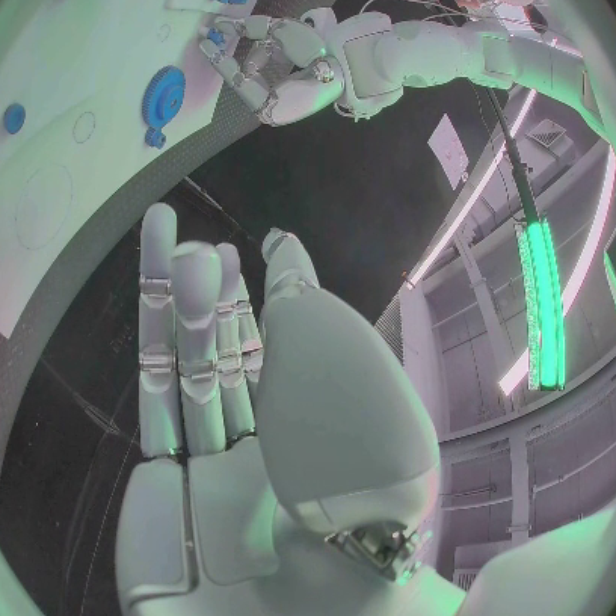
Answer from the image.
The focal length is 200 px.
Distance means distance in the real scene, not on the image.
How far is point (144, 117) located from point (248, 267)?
75.3 cm
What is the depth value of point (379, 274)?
108.6 cm
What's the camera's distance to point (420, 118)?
78.2 cm
